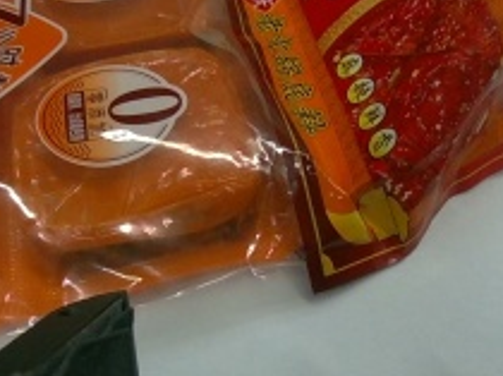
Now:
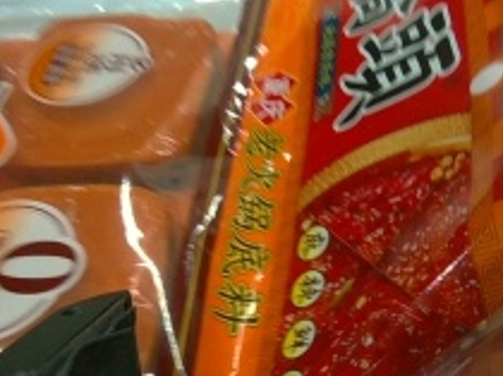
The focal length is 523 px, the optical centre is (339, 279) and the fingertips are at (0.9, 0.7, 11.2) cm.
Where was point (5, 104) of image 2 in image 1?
[32, 6]
